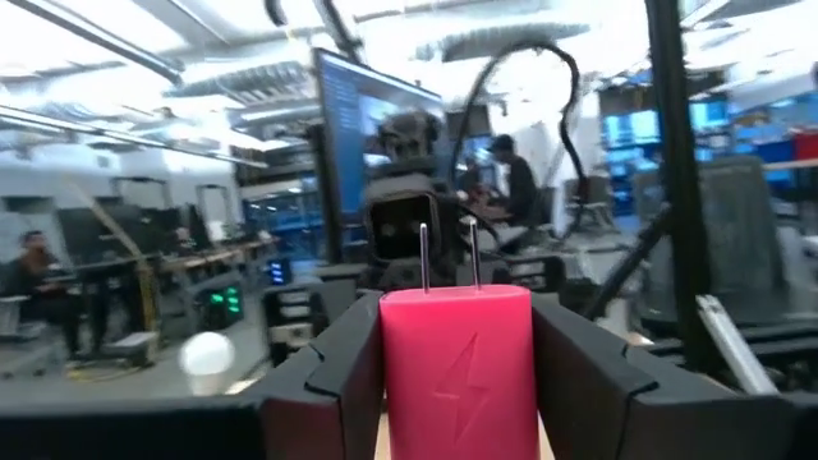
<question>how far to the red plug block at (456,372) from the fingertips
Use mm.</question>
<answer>Approximately 26 mm.</answer>
